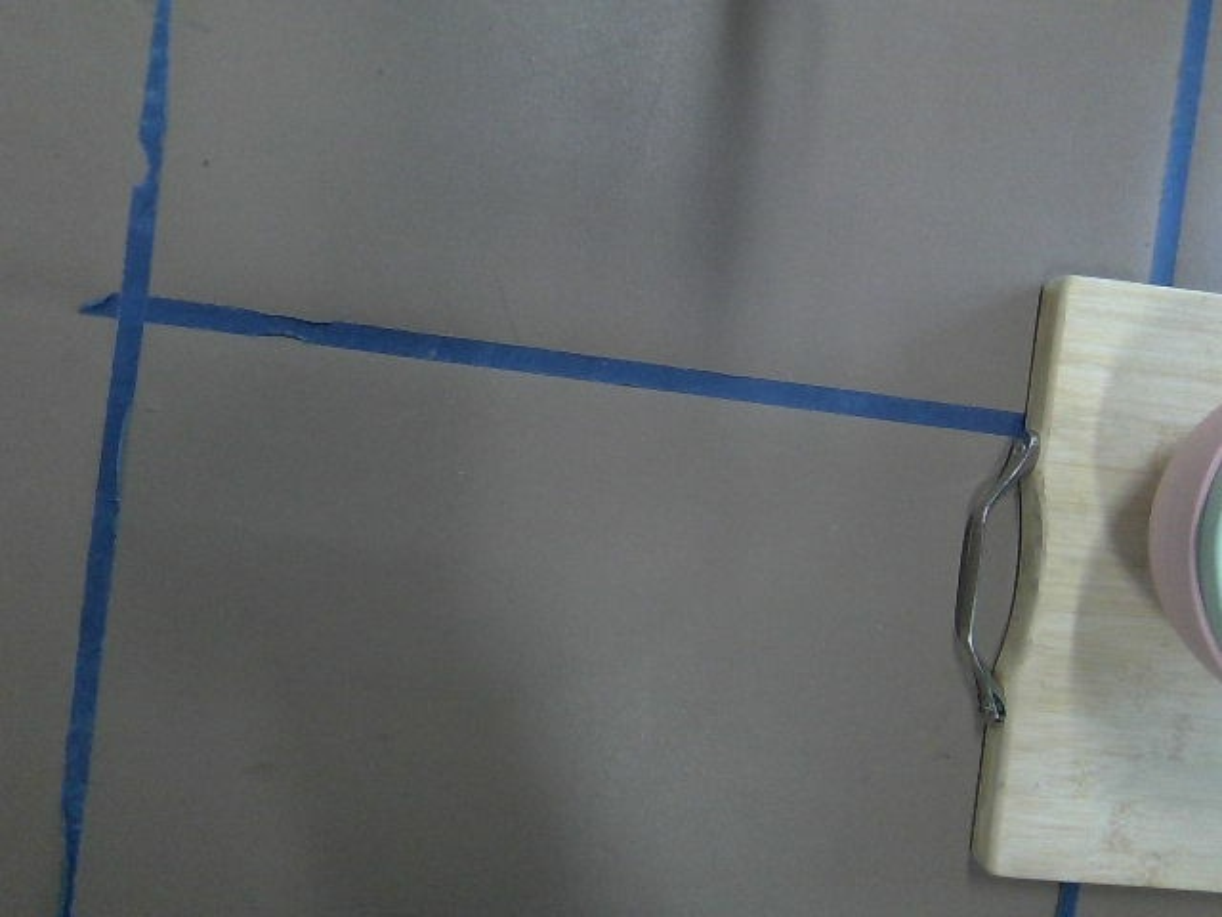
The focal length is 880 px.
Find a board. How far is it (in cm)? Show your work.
Pixel: (1100, 768)
Edge pixels: (1095, 881), (1134, 286)
Span in pixels = sqrt((1134 - 1095)**2 + (881 - 286)**2) = 596 px
Actual span ~ 23.6 cm
Depth = focal length * actual span / span in pixels = 880 * 23.6 / 596 = 34.8 cm
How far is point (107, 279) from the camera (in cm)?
33.3
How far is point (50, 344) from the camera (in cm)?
33.2
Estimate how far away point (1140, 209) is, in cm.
35.8
